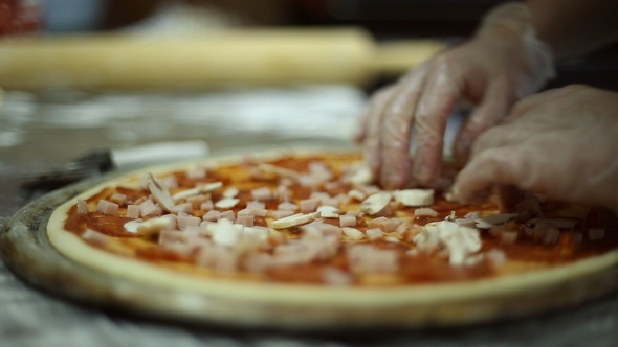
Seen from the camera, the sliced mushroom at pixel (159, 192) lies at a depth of 0.587 m.
